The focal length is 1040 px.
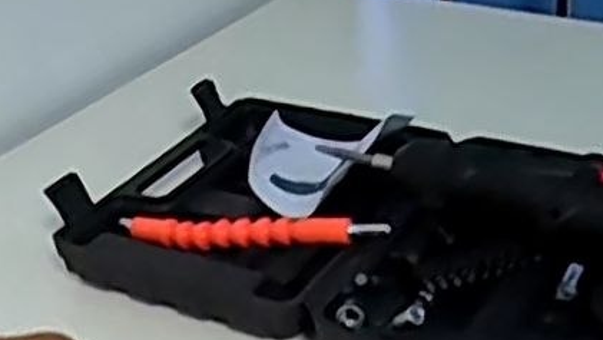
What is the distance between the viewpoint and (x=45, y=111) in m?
1.458

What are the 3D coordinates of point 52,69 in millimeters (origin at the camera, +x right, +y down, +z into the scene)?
(-344, -138, 1427)

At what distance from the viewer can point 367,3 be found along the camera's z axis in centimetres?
116.0

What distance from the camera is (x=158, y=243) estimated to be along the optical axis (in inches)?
23.99

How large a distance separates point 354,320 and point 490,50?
0.631 meters

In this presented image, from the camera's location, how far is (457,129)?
4.049 ft

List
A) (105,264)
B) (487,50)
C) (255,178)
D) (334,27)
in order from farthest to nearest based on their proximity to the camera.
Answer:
(334,27)
(487,50)
(255,178)
(105,264)

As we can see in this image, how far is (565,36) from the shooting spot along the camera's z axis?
99.8 cm

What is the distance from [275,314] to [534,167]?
0.517 ft

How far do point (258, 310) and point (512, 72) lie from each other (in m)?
0.640

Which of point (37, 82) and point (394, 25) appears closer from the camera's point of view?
point (394, 25)

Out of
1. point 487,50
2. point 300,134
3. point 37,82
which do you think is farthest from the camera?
point 37,82

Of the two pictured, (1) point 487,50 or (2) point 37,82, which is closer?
(1) point 487,50

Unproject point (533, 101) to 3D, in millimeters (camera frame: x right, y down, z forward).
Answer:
(249, -74, 1124)

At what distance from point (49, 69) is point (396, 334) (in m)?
1.033

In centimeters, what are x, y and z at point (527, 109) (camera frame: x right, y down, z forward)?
(24.7, -6.6, 114.2)

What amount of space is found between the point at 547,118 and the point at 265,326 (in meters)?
0.678

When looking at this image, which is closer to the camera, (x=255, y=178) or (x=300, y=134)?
(x=255, y=178)

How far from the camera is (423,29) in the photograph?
1.137 meters

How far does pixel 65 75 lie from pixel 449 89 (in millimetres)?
550

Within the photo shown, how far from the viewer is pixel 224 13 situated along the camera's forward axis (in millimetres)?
1307

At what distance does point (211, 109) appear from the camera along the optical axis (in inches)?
28.72

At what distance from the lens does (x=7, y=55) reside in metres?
1.432
